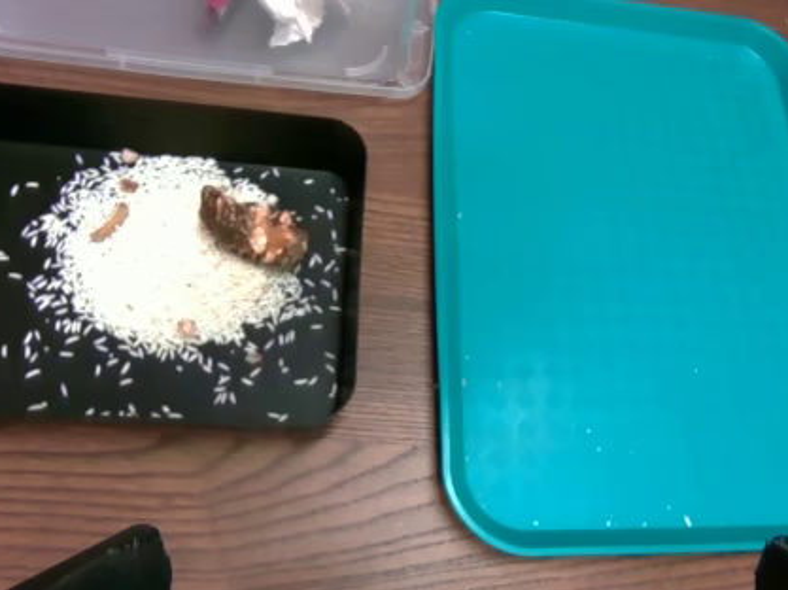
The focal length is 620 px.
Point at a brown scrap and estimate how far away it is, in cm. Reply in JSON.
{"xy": [259, 233], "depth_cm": 35.2}
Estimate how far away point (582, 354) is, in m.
0.383
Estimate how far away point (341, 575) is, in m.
0.317
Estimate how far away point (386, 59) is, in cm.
42.9
